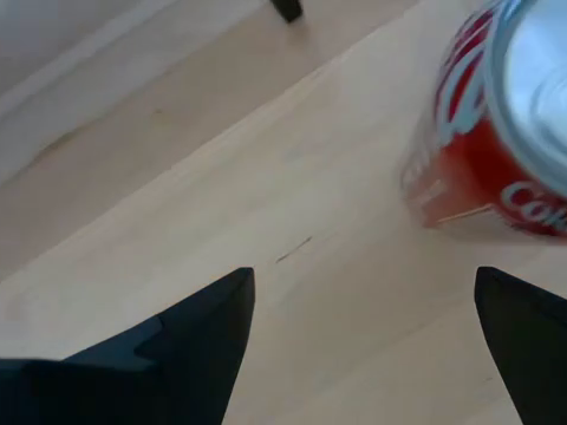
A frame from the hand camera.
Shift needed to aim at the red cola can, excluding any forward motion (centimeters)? Right: 3.6 centimeters / up: 4.3 centimeters
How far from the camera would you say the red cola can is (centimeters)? About 7.6 centimeters
